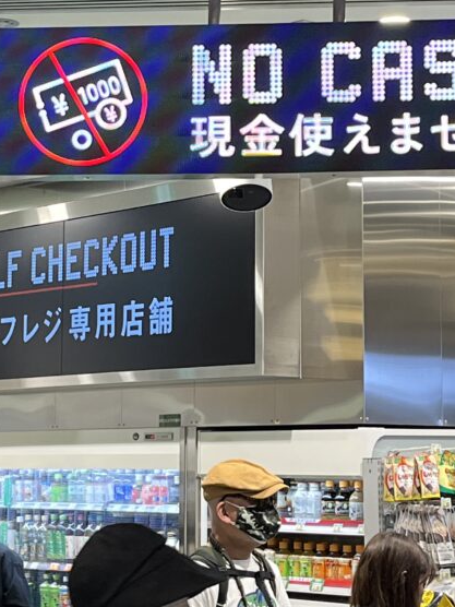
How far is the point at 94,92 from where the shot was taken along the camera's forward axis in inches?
162

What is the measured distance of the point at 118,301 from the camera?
8146 mm

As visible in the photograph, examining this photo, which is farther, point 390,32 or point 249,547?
point 249,547

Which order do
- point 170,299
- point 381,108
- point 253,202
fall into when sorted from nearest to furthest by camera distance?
point 381,108 → point 253,202 → point 170,299

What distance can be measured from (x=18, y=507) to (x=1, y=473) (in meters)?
0.27

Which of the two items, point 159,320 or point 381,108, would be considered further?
point 159,320

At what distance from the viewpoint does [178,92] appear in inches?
160

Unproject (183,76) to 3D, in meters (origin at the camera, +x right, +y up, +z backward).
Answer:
(-0.12, 0.63, -4.07)

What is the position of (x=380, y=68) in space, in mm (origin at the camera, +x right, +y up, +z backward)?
(418, 643, -4016)

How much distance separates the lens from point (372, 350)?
7.75 meters

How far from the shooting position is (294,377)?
24.8 feet

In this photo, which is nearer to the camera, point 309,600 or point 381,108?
point 381,108

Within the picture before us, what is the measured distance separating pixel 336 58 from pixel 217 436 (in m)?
4.31

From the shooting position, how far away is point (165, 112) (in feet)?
13.4

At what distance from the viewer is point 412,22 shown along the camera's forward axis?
4039mm

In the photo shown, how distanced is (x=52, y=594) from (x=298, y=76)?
5581 mm

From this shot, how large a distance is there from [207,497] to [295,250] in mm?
2559

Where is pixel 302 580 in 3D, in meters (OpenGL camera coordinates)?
(0.39, -1.45, -7.84)

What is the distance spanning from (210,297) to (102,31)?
3.60 metres

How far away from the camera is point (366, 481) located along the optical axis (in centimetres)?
706

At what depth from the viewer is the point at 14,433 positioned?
925cm

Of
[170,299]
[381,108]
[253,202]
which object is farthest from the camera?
[170,299]

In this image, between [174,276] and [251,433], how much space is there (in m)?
0.95
